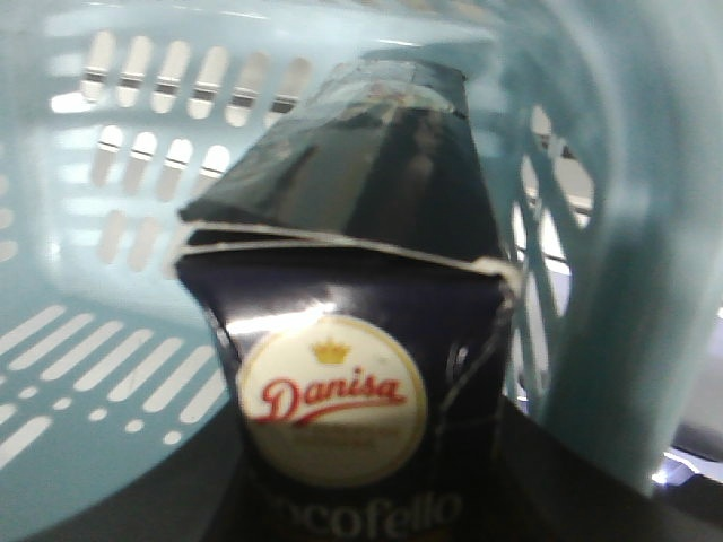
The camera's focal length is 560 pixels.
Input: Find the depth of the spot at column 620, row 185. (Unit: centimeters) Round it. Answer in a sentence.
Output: The spot at column 620, row 185 has a depth from the camera of 9 cm.
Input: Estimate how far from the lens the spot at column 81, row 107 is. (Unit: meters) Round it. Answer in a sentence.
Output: The camera sees the spot at column 81, row 107 at a depth of 0.26 m.
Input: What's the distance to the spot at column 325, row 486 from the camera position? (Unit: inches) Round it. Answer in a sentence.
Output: Along the camera's viewing axis, the spot at column 325, row 486 is 3 in out.
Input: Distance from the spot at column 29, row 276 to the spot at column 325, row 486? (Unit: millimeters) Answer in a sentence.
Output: Between the spot at column 325, row 486 and the spot at column 29, row 276, the distance is 256 mm.
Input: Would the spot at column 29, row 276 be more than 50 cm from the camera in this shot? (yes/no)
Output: no
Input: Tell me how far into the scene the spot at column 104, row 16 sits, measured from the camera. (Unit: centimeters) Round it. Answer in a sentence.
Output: The spot at column 104, row 16 appears at a camera distance of 24 cm.
